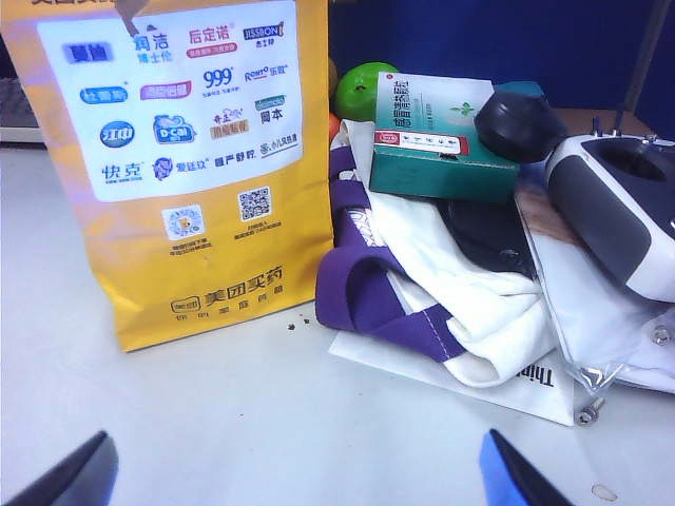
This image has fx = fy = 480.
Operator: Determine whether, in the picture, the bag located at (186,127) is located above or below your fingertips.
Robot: The bag located at (186,127) appears above the fingertips in the picture.
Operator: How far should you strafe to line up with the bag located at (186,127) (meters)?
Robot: I'd say 0.073 m to the left.
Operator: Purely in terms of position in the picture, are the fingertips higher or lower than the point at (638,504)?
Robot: In the picture, the fingertips appear higher than the point at (638,504).
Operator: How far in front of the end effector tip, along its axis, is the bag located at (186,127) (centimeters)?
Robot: Roughly 17.4 cm ahead of the tips.
